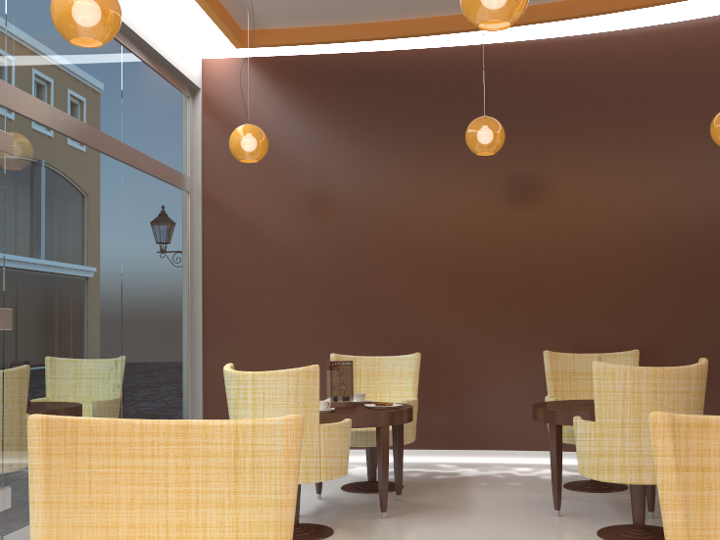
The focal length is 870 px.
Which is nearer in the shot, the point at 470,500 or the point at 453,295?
the point at 470,500

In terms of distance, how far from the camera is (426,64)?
26.5 feet

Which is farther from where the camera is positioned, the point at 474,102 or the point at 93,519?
the point at 474,102

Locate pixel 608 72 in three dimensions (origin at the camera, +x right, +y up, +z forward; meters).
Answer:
(2.20, 1.75, 7.59)

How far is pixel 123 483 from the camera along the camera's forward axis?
7.61 feet

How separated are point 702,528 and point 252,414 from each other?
127 inches

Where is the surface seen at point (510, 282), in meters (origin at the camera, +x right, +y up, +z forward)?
(1.36, -0.11, 7.76)

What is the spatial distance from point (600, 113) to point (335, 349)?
126 inches

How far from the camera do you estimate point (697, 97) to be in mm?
7248

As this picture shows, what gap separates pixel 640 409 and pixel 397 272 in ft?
12.0

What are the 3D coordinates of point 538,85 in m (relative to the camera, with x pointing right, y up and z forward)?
(1.61, 1.66, 7.80)

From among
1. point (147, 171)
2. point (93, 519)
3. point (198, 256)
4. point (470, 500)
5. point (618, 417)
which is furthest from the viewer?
point (198, 256)

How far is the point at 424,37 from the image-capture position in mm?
8025

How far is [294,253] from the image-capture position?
8171mm

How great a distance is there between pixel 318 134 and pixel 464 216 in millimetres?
1579

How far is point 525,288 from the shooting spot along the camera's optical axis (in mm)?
7724

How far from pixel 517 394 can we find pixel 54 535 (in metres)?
5.91

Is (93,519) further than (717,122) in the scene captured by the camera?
No

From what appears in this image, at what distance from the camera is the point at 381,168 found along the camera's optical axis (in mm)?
8090

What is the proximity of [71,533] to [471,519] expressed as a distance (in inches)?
142

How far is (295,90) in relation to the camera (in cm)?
827

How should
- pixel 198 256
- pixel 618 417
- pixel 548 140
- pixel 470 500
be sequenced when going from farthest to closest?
pixel 198 256 > pixel 548 140 > pixel 470 500 > pixel 618 417

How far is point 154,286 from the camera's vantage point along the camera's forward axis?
286 inches
